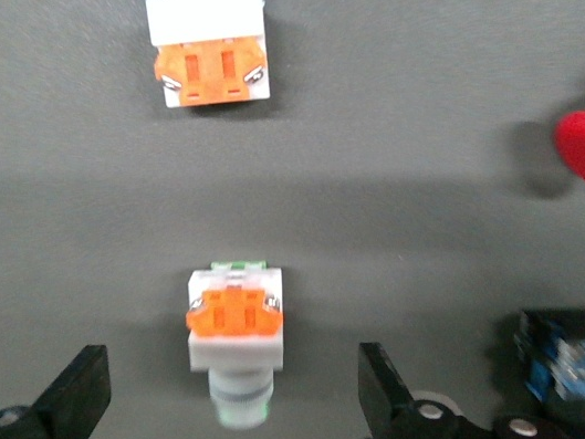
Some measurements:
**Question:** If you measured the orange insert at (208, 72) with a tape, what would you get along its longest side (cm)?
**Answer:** ~3.7 centimetres

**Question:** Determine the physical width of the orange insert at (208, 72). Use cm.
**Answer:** ~2.0 centimetres

